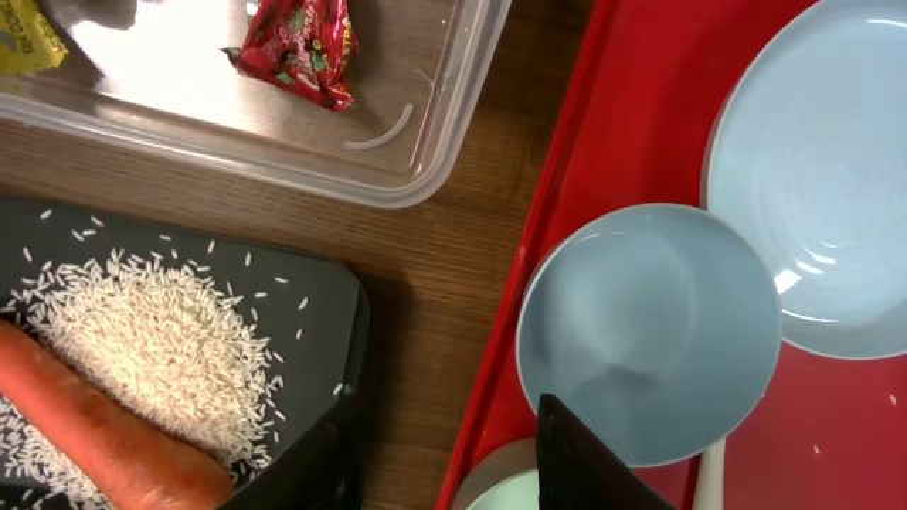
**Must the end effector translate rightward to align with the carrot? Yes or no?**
no

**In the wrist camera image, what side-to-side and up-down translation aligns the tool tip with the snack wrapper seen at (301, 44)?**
62 mm left and 68 mm up

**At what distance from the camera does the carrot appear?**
approximately 210 mm

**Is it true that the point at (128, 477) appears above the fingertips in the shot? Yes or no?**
no

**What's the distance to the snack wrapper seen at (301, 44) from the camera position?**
approximately 185 mm

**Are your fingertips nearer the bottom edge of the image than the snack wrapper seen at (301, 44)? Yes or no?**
yes

